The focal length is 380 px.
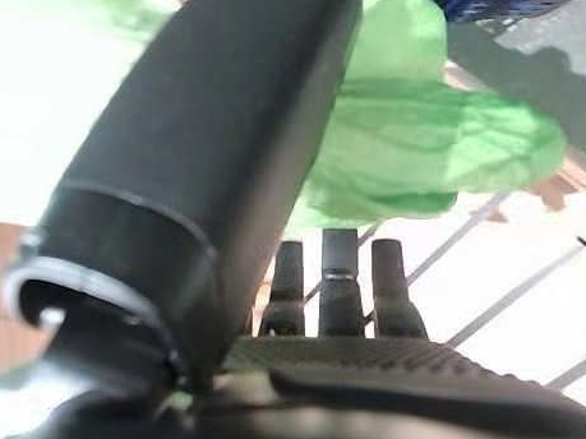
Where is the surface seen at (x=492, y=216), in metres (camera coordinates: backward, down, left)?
(-0.363, -0.002, -0.189)

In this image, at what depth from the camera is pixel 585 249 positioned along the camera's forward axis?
30.9 cm

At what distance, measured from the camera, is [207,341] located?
0.184 ft

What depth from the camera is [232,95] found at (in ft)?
0.21

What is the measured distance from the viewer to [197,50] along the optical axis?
0.07 metres

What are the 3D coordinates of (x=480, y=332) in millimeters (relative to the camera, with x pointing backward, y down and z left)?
(-357, 107, -176)

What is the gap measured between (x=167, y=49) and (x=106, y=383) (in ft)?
0.17

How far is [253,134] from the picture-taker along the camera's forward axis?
6.3 cm

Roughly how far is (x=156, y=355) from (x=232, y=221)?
0.02 meters

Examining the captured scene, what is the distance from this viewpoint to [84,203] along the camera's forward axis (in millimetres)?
53

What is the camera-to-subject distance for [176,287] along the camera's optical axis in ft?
0.17

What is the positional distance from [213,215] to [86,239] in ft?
0.05

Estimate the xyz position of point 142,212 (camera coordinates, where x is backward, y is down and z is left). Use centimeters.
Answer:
(-5.3, -0.1, 2.0)

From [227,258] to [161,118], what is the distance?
0.078ft

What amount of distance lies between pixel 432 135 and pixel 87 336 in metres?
0.11

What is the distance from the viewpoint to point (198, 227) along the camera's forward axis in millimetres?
55

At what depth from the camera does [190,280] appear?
2.07 inches
